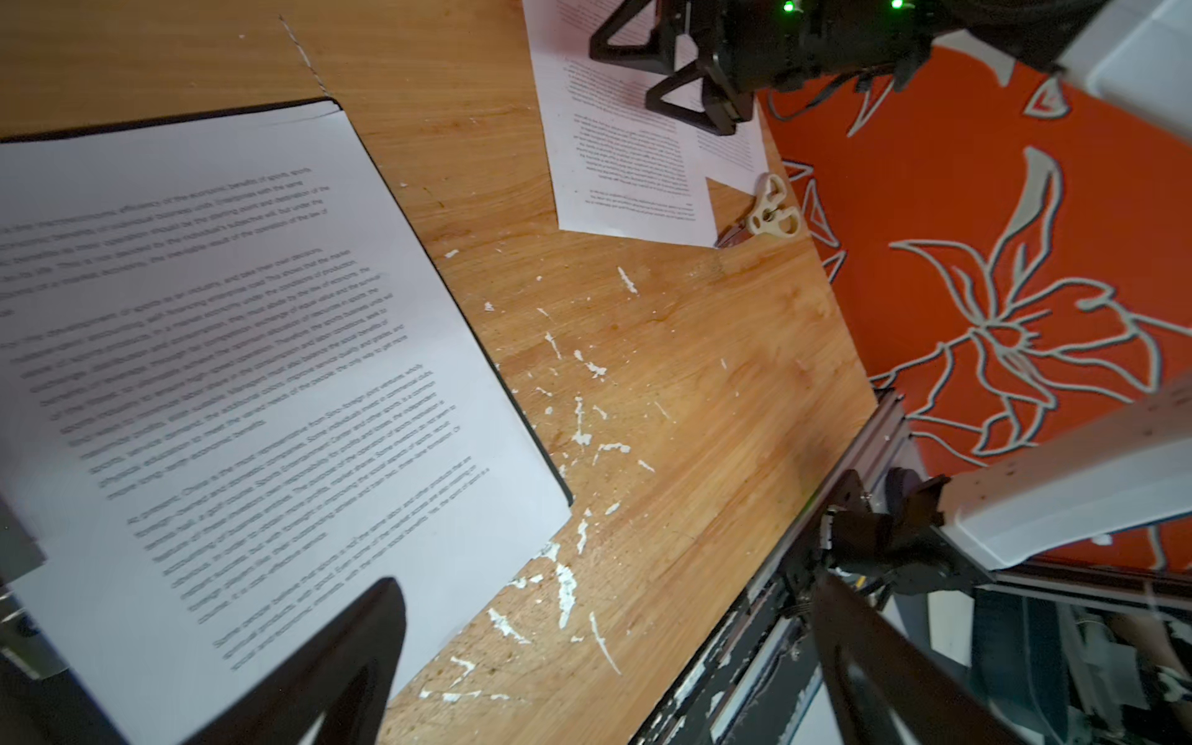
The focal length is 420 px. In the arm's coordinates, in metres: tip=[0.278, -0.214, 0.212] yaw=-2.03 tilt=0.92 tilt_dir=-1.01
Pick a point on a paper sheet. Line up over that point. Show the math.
Paper sheet: at (267, 441)
Where the gripper would land: (411, 534)
Error right in the image ~ -0.077 m
Error up in the image ~ 0.048 m
Image right, in the arm's axes = (cos(yaw), sin(yaw)) = (cos(-2.03), sin(-2.03)) = (-0.443, -0.896)
Image up, in the arm's axes = (-sin(yaw), cos(yaw)) = (0.896, -0.443)
Move = error right * image right + error up * image up = -0.077 * (-0.443, -0.896) + 0.048 * (0.896, -0.443) = (0.077, 0.048) m
New position = tip + move = (0.278, -0.214) + (0.077, 0.048) = (0.355, -0.166) m
Length of the move = sqrt(0.077**2 + 0.048**2) = 0.091 m
Lined up already (within 0.02 m)? 0.091 >= 0.02, so no
